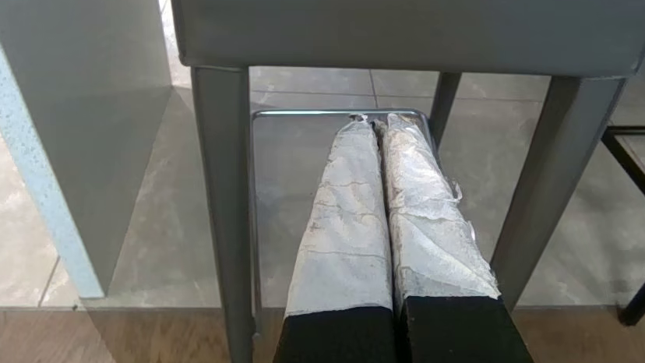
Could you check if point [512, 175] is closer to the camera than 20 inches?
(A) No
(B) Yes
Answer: (A)
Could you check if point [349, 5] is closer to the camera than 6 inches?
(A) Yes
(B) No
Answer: (B)
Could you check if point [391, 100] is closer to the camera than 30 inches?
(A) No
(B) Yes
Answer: (A)
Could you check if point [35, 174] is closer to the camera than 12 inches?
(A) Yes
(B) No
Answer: (B)
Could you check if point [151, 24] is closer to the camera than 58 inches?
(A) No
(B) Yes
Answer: (B)
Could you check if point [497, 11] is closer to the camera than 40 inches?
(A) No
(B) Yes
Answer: (B)
